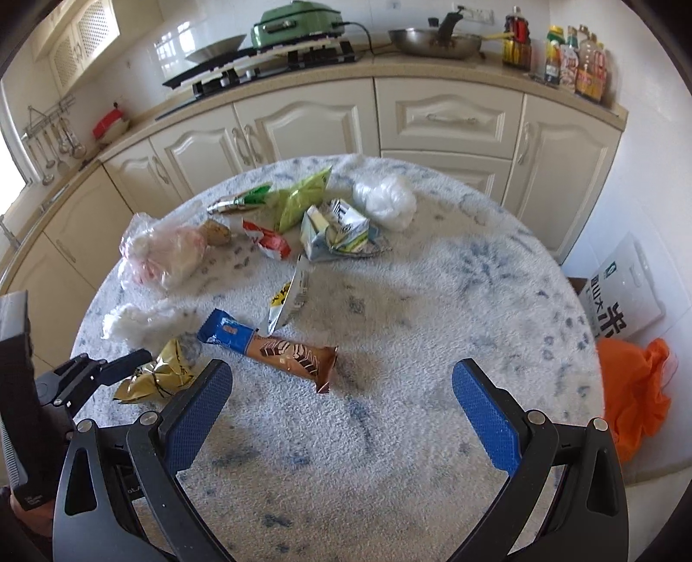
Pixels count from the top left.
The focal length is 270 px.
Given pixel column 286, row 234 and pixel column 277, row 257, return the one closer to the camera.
Pixel column 277, row 257.

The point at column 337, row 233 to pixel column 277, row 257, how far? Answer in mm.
54 mm.

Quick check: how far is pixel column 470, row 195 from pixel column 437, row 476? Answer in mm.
260 mm.

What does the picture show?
A gripper is held over a rounded table scattered with wrappers and plastic bags in a kitchen.

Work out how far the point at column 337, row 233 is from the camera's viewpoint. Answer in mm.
214 mm.

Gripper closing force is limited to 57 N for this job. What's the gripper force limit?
The gripper's closing force limit is 57 N.

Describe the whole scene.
A table with a mottled white and grey-blue cover holds crumpled wrappers and plastic bags, with two blue-padded gripper jaws in front. Behind it are cream cabinets and a counter with a stove, pans and bottles. An orange bag and a white printed sack are on the right.

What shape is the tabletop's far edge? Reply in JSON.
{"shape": "curved"}

